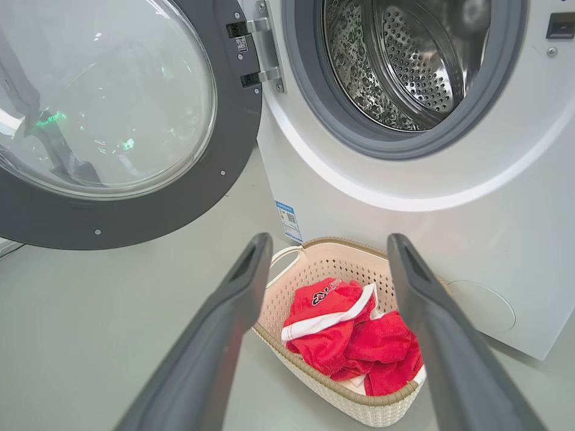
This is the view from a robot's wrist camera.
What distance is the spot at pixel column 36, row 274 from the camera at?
approximately 39.3 inches
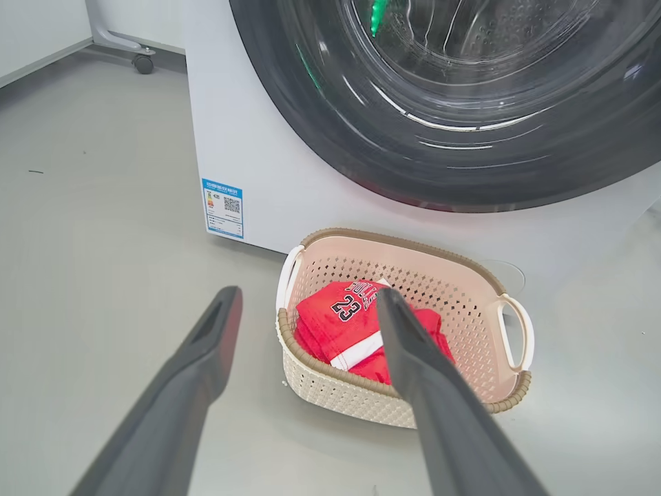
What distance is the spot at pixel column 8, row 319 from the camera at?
approximately 15.7 inches
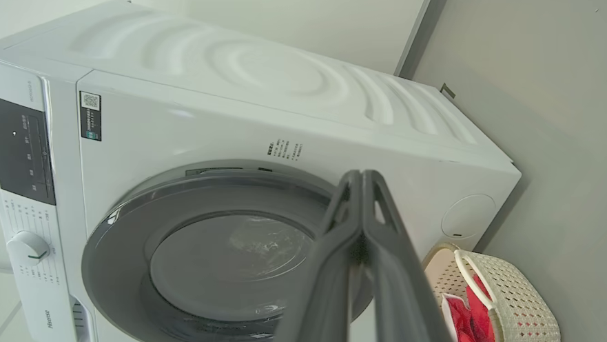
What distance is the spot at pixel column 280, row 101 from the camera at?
approximately 21.5 inches
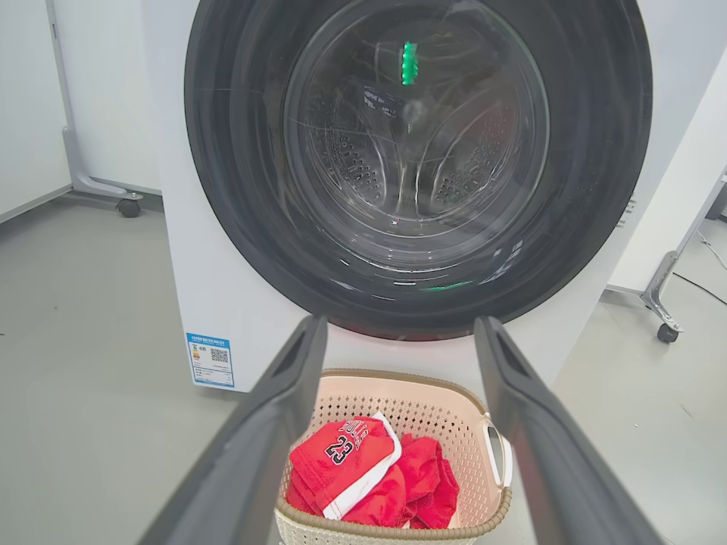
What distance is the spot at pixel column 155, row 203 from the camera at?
approximately 45.1 inches
